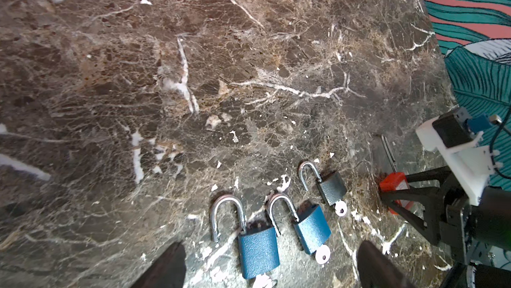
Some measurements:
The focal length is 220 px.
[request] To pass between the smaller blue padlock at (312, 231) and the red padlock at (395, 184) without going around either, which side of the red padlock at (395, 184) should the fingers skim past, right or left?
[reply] left
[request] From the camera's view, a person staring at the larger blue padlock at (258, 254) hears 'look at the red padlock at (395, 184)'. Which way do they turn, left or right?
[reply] right
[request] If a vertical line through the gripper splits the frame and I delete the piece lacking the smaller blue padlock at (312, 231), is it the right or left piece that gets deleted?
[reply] left
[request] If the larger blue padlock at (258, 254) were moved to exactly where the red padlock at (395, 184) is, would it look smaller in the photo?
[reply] yes
